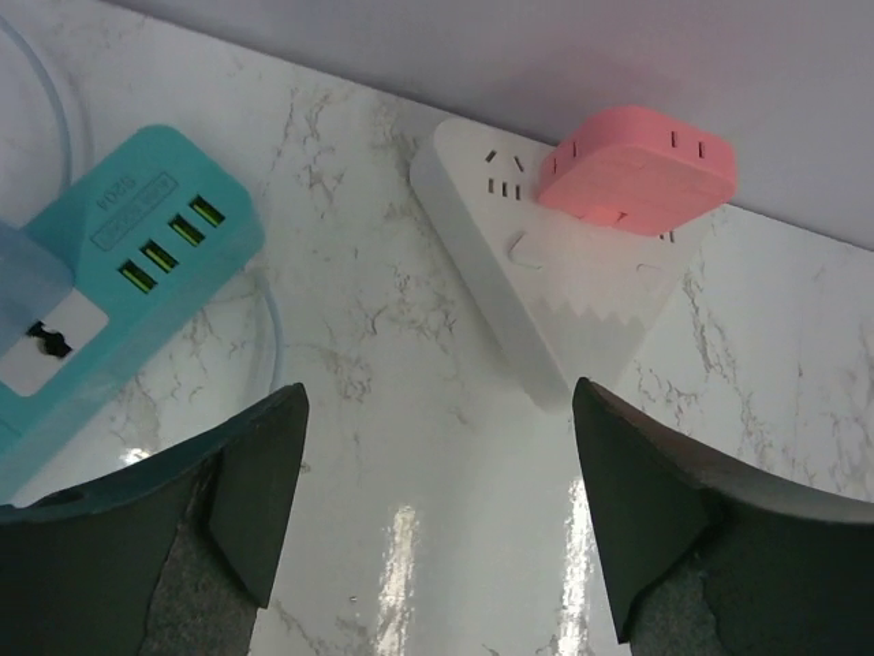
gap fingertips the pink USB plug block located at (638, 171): 112 mm
